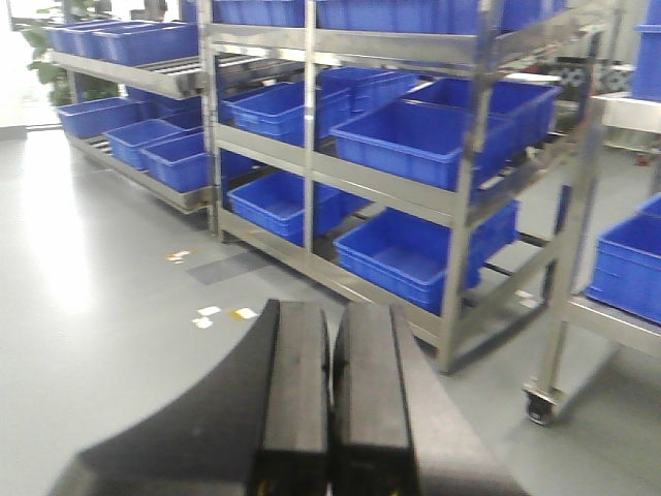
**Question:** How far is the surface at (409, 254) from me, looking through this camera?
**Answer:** 1.90 m

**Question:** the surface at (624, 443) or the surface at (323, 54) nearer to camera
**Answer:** the surface at (624, 443)

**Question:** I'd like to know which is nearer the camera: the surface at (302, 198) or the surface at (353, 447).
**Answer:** the surface at (353, 447)

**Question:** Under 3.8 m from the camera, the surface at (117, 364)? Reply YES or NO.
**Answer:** YES

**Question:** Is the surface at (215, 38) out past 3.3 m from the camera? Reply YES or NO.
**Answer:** NO

